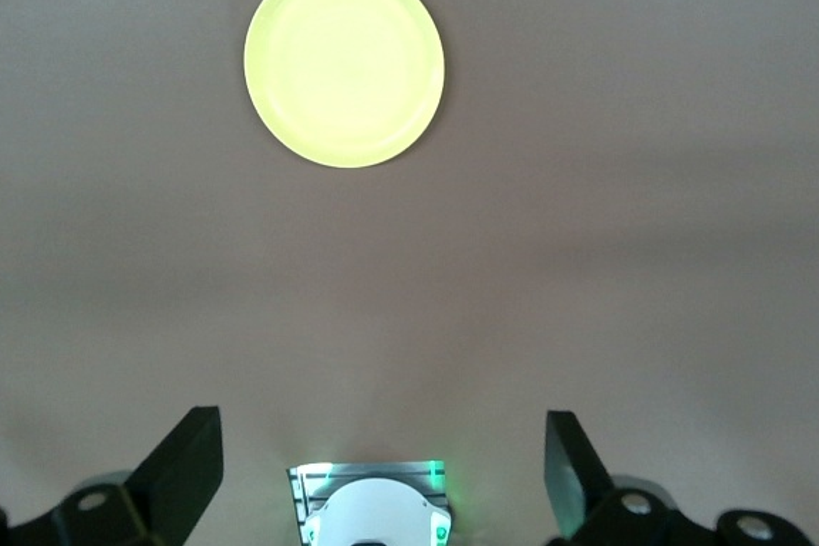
Q1. wrist view, fingers at the yellow plate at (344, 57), up or down?
A1. Up.

Q2. To get my fingers lined up with the yellow plate, which way and how far do I move sideways (cm)?
A2. Left by 6.2 cm.

